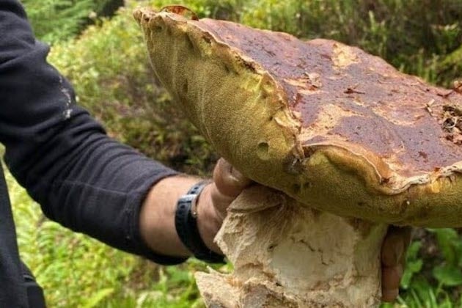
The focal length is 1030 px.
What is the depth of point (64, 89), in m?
1.073
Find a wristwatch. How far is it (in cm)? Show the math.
Position in the image: (191, 225)
Opposite edges: (185, 193), (201, 259)
Span in pixels = √((201 - 185)² + (259 - 193)²) = 68 px
Physical span ≈ 6.5 cm
Distance from the camera = focal length · physical span / span in pixels = 1030 · 6.5 / 68 = 98.5 cm
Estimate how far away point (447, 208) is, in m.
0.675
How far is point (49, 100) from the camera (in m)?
1.054
